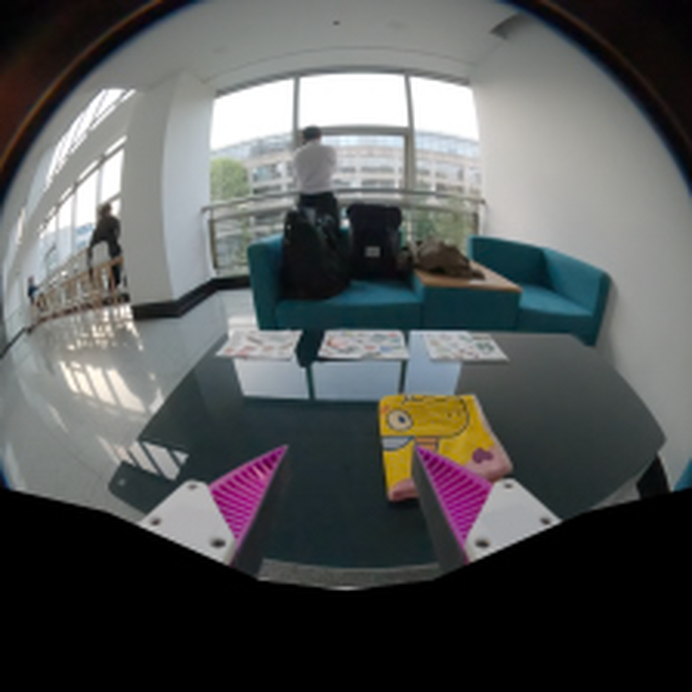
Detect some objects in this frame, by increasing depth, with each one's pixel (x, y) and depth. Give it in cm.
- yellow folded towel: [455, 427], 37.8 cm
- printed paper sheet: [443, 344], 66.8 cm
- printed paper sheet: [338, 344], 68.1 cm
- printed paper sheet: [242, 344], 69.5 cm
- black backpack: [313, 254], 102.9 cm
- teal sofa: [362, 304], 105.8 cm
- brown bag: [434, 254], 107.2 cm
- teal sofa: [560, 295], 126.4 cm
- black backpack: [375, 230], 135.3 cm

